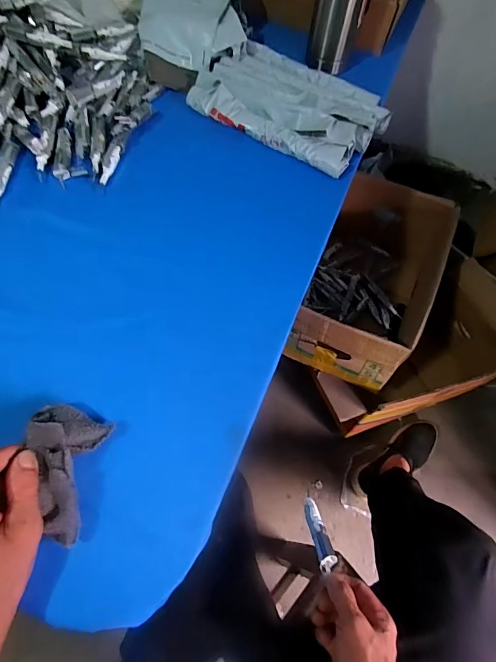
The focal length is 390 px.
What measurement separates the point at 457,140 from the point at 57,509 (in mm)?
1201

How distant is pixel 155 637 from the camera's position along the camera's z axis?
1.398 ft

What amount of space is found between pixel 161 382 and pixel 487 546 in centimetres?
48.9

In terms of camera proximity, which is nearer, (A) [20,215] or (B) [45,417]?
(B) [45,417]

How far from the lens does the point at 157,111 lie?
59.8cm

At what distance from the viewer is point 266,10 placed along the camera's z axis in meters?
0.73

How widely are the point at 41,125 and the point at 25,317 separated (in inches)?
11.96

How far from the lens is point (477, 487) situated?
0.98 metres

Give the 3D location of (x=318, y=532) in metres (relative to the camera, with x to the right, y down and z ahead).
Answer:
(0.090, 0.255, 0.497)

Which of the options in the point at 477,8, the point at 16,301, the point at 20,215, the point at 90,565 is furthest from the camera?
the point at 477,8

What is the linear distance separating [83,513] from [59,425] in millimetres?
88

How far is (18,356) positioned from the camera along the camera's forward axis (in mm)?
444

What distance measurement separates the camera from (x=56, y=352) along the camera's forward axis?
46.1 cm

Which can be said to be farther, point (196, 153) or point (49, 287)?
point (196, 153)

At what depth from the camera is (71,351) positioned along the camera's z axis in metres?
0.47

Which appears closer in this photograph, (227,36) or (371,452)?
(227,36)

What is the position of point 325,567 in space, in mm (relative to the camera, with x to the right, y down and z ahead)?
(93, 284, 470)

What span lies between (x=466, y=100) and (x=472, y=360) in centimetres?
65.2

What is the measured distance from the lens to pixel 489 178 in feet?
3.58

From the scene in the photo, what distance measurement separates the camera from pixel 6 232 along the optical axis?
1.654 feet

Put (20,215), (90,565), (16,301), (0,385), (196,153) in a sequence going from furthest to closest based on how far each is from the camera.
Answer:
(196,153) → (20,215) → (16,301) → (0,385) → (90,565)

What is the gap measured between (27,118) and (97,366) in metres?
0.40

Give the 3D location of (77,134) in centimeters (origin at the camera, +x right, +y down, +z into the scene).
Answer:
(-24.3, -28.0, 55.9)
